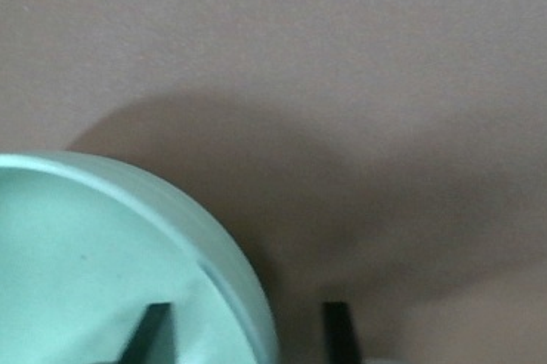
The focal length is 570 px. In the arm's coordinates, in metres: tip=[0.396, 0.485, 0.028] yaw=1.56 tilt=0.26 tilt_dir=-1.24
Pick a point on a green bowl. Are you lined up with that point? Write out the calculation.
Green bowl: at (5, 273)
Spot straight below the gripper: (275, 279)
Offset right in the image: about -0.086 m
Offset up in the image: about 0.005 m
Image right, in the arm's axes = (cos(yaw), sin(yaw)) = (cos(1.56), sin(1.56)) = (0.011, 1.000)
Image up, in the arm's axes = (-sin(yaw), cos(yaw)) = (-1.000, 0.011)
Move = offset right * image right + offset up * image up = -0.086 * (0.011, 1.000) + 0.005 * (-1.000, 0.011) = (-0.006, -0.086) m
Goal = tip + move = (0.396, 0.485) + (-0.006, -0.086) = (0.390, 0.399) m
Length of the move = sqrt((-0.006)^2 + (-0.086)^2) = 0.086 m
Lined up (within 0.02 m)? 0.086 >= 0.02, so no
